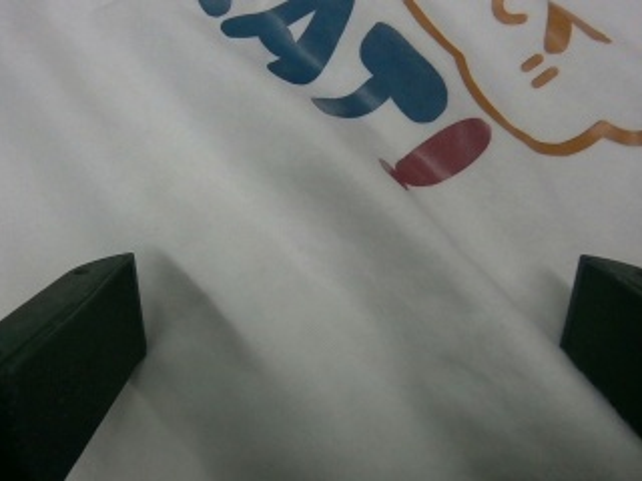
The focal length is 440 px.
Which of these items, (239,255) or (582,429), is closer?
(582,429)

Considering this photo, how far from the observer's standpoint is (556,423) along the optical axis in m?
0.09

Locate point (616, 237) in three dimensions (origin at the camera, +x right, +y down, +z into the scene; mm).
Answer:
(72, -1, 108)

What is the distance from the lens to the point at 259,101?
0.360 feet

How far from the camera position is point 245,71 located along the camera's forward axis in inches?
4.42

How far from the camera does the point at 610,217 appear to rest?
110 millimetres

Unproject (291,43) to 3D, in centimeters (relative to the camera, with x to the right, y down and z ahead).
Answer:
(-0.8, -5.4, 11.8)

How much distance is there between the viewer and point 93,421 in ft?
0.23

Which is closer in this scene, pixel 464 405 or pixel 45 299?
pixel 45 299

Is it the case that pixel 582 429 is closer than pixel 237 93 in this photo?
Yes

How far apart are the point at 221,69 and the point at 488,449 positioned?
0.11 metres

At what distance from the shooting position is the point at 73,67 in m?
0.12

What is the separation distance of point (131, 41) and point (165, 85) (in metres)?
0.02

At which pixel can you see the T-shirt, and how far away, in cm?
(239,201), 10.8 cm

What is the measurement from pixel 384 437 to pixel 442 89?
0.09m

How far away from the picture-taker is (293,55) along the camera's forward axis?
0.12m

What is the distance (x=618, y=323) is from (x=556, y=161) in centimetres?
5.6

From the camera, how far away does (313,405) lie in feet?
0.31
